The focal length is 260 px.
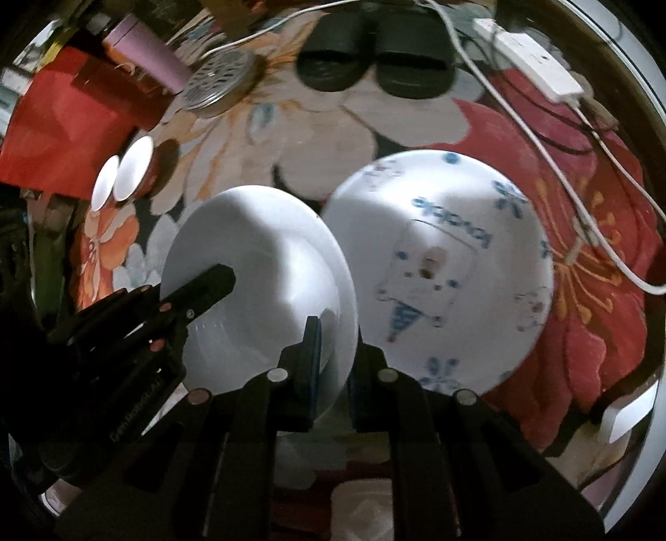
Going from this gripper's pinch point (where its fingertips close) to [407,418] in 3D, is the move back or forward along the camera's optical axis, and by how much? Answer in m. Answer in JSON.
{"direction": "back", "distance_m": 0.071}

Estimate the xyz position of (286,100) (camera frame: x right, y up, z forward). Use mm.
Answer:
(-55, 213, 277)

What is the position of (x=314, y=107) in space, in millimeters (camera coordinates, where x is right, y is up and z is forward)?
(-17, 189, 264)

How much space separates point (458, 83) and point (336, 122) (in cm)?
16.4

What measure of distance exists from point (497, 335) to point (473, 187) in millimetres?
115

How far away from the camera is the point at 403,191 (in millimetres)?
192

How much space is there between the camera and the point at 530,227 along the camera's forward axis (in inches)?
5.57

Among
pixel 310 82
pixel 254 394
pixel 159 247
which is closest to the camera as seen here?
pixel 254 394

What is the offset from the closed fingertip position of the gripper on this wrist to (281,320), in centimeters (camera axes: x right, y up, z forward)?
(-2.8, 0.6, 1.0)

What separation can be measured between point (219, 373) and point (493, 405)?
0.769ft

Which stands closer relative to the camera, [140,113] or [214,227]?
[214,227]

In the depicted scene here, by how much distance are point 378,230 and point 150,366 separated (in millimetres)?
177

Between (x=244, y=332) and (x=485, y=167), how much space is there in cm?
19.8

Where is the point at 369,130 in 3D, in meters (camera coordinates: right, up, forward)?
(0.044, 0.144, 0.243)

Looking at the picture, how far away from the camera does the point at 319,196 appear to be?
248 mm

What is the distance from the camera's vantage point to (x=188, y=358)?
0.121 meters

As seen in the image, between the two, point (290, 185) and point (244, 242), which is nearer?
point (244, 242)

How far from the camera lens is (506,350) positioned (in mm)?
148

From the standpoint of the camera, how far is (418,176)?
7.16 inches

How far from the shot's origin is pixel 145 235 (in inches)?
12.50

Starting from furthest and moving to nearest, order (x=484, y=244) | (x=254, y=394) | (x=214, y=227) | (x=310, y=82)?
(x=310, y=82) → (x=484, y=244) → (x=214, y=227) → (x=254, y=394)

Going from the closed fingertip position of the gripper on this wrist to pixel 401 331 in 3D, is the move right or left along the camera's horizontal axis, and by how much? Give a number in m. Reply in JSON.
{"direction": "right", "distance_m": 0.055}

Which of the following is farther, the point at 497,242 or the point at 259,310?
the point at 497,242

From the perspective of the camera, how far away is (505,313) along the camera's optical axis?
0.523 feet

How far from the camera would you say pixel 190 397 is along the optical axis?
6.4 cm

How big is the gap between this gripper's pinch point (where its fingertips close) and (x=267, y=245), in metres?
0.058

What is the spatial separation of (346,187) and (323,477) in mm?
290
